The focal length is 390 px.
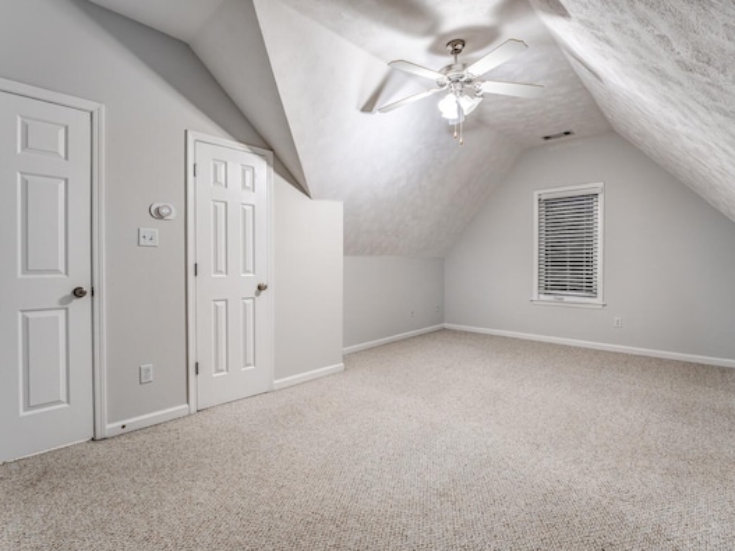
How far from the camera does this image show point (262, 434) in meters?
2.50

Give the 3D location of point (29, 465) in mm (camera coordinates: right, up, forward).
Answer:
(-1852, -1038, 2029)

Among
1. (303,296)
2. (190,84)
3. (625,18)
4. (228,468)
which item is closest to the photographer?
(625,18)

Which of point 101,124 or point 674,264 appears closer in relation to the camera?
point 101,124

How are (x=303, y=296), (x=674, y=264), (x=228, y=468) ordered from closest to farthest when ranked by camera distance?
(x=228, y=468)
(x=303, y=296)
(x=674, y=264)

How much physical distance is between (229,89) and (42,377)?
90.5 inches

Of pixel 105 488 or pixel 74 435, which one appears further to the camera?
pixel 74 435

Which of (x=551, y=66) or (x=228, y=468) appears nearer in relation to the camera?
(x=228, y=468)

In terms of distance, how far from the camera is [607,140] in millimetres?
4875

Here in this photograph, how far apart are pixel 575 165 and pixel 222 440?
16.9 ft

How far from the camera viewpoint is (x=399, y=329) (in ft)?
18.0

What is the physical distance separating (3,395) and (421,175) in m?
3.96

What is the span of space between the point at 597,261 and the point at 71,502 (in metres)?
5.55

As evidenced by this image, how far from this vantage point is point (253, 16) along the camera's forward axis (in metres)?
2.29

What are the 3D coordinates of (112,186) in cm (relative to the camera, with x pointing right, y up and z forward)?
(-163, 57, 238)

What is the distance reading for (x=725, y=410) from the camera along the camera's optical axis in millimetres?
3072

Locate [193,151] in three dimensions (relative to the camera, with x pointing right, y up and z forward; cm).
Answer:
(-128, 91, 274)

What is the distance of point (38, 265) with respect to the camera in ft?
6.99

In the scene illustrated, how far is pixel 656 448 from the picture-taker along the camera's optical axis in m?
2.44

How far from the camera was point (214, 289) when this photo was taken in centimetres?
292

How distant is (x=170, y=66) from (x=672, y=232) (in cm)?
530

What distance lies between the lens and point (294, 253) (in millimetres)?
3482

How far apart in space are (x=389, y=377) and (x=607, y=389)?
1904 mm
